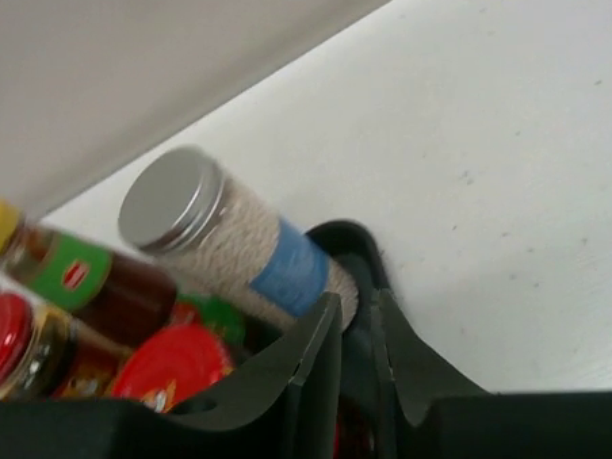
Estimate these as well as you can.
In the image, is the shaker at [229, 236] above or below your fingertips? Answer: Above
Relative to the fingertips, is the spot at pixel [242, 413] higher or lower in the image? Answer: Lower
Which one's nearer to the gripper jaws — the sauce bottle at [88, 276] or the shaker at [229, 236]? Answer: The shaker
